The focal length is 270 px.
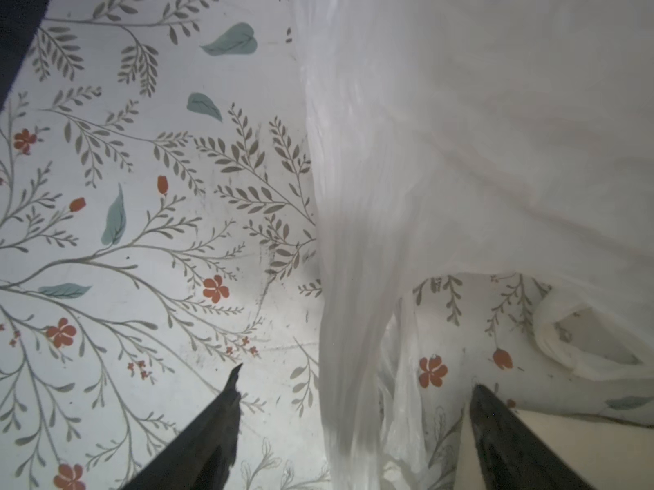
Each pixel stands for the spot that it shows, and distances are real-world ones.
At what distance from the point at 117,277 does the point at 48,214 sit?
0.053m

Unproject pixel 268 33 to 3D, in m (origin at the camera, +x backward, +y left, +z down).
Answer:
(-0.164, 0.033, -0.115)

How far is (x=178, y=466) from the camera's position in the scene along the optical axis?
0.067 m

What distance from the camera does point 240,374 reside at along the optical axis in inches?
6.22

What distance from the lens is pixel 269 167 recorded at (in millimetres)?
161

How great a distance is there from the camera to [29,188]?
177 mm

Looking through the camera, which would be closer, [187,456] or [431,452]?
[187,456]

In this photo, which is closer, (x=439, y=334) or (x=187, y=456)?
(x=187, y=456)

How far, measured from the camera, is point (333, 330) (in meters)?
0.152

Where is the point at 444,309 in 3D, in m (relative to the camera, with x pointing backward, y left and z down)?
(-0.146, -0.066, 0.034)

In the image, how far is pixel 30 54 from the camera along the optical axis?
0.591 ft

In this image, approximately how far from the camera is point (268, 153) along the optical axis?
0.161 m

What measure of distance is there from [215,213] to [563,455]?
22.8cm

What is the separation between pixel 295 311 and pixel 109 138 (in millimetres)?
144

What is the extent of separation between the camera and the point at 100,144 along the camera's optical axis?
0.568ft

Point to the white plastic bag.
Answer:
(491, 148)

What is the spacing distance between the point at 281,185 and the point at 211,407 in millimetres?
108
